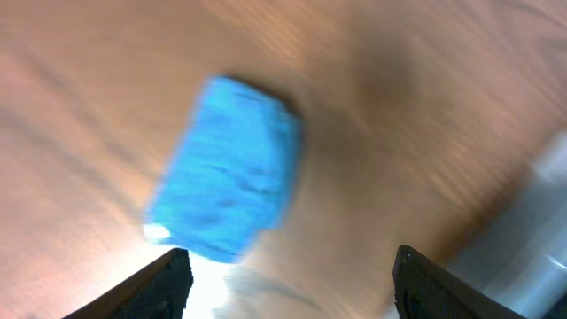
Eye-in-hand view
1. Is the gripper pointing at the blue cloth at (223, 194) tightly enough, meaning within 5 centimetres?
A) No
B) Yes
A
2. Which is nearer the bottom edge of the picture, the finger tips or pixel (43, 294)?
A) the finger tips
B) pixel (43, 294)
B
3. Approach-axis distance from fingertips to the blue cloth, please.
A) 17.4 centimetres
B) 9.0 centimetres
A
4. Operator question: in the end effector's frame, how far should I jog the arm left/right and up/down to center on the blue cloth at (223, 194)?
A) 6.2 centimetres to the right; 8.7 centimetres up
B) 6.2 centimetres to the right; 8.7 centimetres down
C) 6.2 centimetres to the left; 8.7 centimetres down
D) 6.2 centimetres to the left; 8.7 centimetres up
C
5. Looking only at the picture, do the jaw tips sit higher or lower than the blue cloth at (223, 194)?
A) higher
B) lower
B
